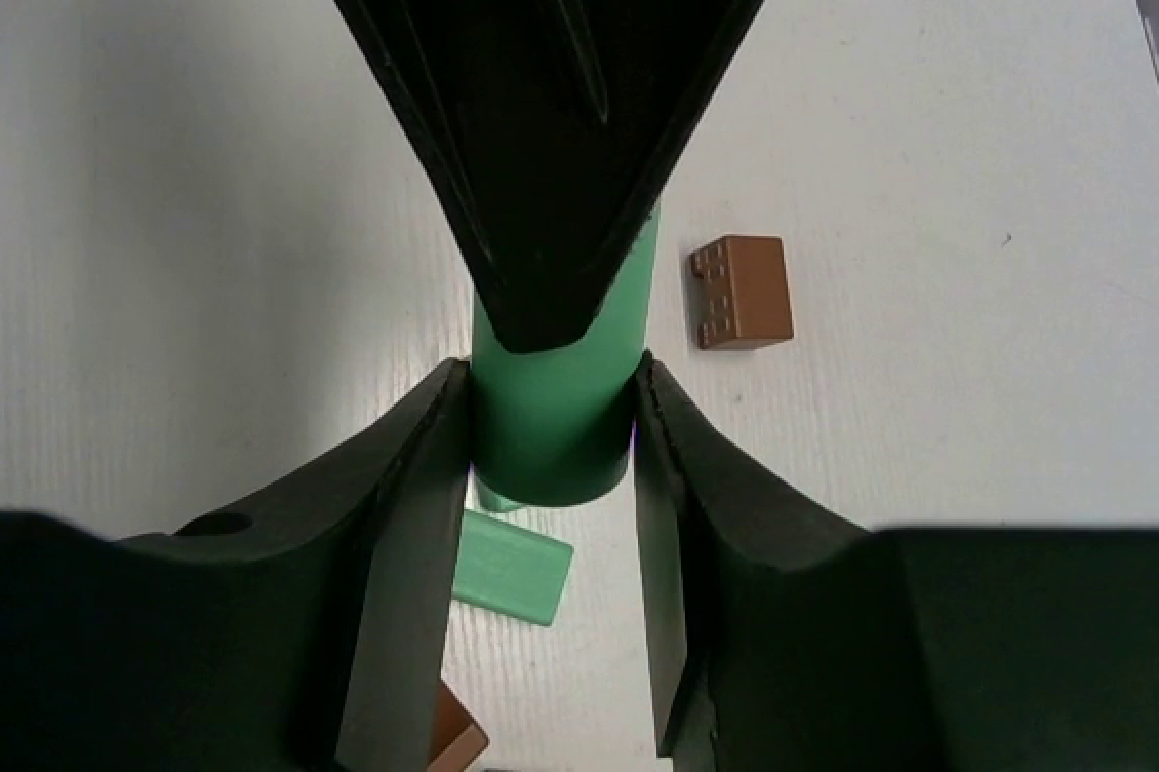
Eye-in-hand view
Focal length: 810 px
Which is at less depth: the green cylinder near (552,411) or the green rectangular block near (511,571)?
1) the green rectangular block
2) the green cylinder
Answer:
2) the green cylinder
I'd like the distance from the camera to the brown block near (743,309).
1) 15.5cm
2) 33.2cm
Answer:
2) 33.2cm
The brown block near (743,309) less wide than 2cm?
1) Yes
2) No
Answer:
2) No
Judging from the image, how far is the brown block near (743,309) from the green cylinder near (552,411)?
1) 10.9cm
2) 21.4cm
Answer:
2) 21.4cm
